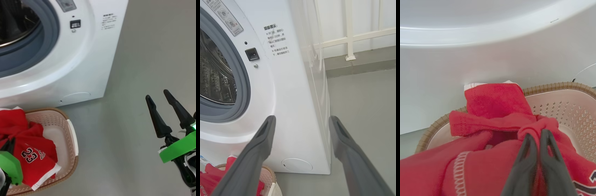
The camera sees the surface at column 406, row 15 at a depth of 173 mm.
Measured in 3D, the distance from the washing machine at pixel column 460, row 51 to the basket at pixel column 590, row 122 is 212 mm.
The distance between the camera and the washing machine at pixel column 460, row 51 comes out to 202 mm.
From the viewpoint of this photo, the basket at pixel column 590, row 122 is 253 mm away.
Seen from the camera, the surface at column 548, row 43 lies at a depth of 208 mm.
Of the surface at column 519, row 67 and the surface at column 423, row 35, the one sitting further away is the surface at column 519, row 67.
